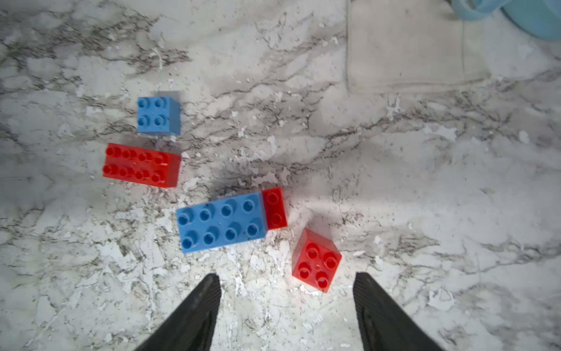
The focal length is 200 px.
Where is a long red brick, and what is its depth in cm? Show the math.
Location: (139, 166)
Edges: (138, 183), (144, 149)
Size in pixels = √((144 - 138)² + (183 - 149)²) = 35 px
Real size ≈ 3.1 cm
Distance = focal length · real size / size in pixels = 200 · 3.1 / 35 = 17.7 cm
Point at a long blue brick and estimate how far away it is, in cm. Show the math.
Location: (221, 222)
Edges: (179, 231), (265, 213)
Size in pixels = √((265 - 179)² + (231 - 213)²) = 88 px
Real size ≈ 6.5 cm
Distance = focal length · real size / size in pixels = 200 · 6.5 / 88 = 14.8 cm
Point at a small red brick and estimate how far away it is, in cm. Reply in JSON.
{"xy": [315, 259], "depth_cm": 15.7}
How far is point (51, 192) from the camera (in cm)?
21.2
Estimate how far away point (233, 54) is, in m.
0.21
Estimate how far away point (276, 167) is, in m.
0.20
